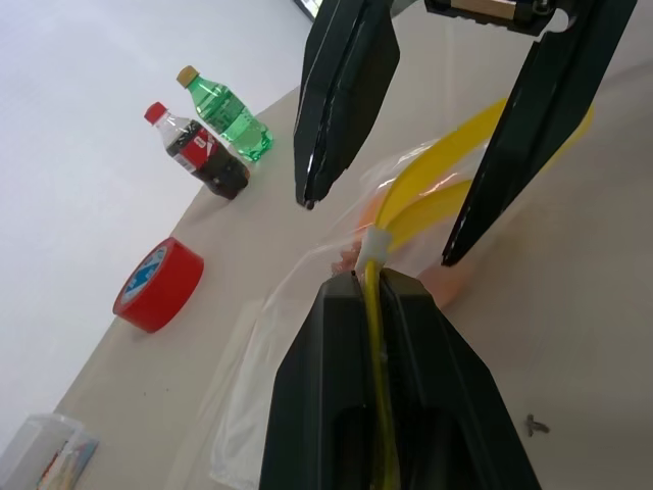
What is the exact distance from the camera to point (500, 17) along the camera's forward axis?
4.29 inches

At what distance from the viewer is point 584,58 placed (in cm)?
9.1

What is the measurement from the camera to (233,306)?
0.357 meters

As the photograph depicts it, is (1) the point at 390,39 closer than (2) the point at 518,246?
Yes

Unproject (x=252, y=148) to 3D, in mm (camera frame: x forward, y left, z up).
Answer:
(585, 108, 145)

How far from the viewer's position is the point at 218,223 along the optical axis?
54.4cm

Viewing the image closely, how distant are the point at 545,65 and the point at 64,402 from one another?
0.621m

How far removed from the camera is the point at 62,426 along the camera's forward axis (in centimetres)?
37.1

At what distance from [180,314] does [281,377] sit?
1.313 ft

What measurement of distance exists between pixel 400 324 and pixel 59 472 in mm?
406

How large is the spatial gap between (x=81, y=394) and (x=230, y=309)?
28.3cm

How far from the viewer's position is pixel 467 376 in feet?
0.208

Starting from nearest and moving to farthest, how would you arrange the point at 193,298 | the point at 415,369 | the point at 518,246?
the point at 415,369
the point at 518,246
the point at 193,298

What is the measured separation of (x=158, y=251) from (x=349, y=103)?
44.7cm

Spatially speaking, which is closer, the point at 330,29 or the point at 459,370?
the point at 459,370

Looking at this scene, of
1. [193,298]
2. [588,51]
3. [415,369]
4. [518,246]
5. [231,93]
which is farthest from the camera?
[231,93]

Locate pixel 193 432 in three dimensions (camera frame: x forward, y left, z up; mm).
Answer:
(272, 91, -126)

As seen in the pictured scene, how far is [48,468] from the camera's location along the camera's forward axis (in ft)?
1.274

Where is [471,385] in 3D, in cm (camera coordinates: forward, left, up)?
(6.2, -2.3, -2.2)

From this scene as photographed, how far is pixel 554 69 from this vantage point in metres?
0.093

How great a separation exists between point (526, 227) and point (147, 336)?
42.2 cm

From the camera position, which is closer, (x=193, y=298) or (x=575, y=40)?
(x=575, y=40)

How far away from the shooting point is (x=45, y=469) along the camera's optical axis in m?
0.391
